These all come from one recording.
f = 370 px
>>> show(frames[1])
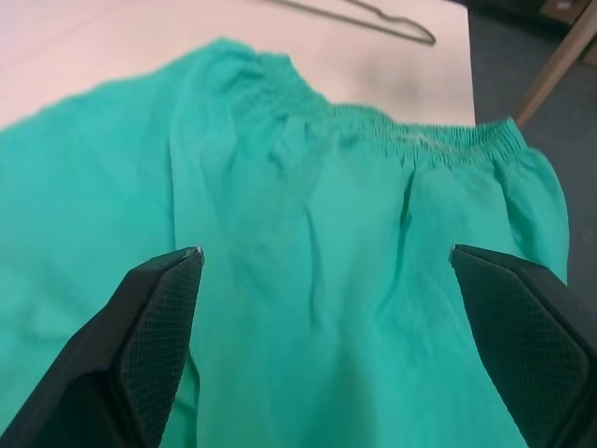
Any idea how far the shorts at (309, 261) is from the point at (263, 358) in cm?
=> Approx. 5.4 cm.
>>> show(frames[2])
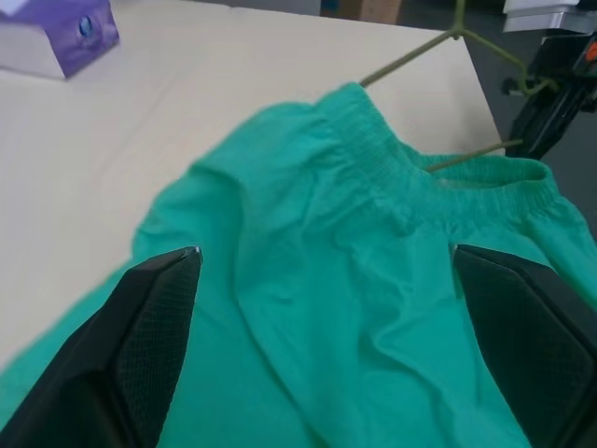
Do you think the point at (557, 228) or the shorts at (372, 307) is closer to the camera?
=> The shorts at (372, 307).
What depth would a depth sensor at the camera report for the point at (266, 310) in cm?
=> Approx. 20.5 cm.
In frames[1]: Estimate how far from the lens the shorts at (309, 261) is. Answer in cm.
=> Approx. 19.2 cm.
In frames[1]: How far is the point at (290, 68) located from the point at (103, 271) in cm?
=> Approx. 20.3 cm.
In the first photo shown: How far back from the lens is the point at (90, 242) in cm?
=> Approx. 18.0 cm.
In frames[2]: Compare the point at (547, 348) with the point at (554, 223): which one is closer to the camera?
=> The point at (547, 348).
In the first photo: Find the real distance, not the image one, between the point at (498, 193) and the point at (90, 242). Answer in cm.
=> Approx. 24.0 cm.
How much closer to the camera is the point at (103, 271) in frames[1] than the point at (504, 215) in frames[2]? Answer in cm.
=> 8.0 cm.
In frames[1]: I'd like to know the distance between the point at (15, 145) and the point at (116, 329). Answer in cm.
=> Approx. 19.8 cm.
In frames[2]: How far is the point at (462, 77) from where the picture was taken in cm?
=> Approx. 47.4 cm.
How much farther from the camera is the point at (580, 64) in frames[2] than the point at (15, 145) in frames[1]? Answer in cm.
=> 4.4 cm.
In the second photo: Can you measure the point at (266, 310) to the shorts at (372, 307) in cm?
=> Approx. 6.0 cm.
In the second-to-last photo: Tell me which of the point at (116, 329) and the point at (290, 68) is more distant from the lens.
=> The point at (290, 68).
